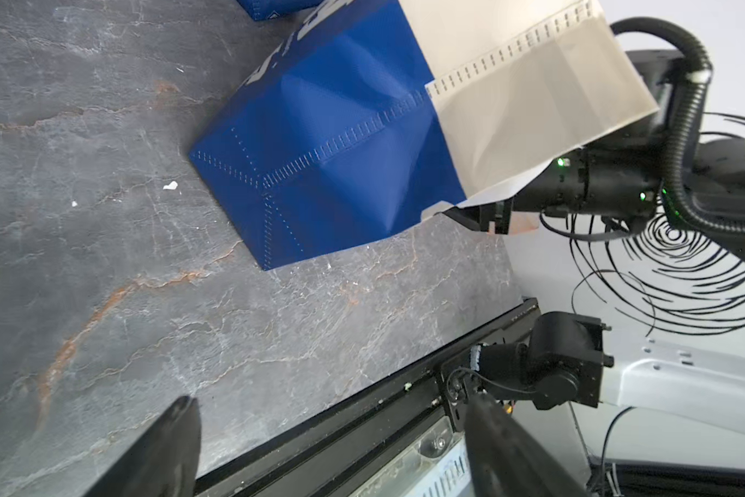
Q: Report the distance the bag at (456, 68) lies ahead of the fingertips along the gripper's heading.
A: 5.3 inches
Q: Tell me if the bag at (456, 68) is further right than the fingers. True or false?
A: True
Q: As seen by the hand camera, should the hand move up or down to line up on the bag at (456, 68)?
A: Up
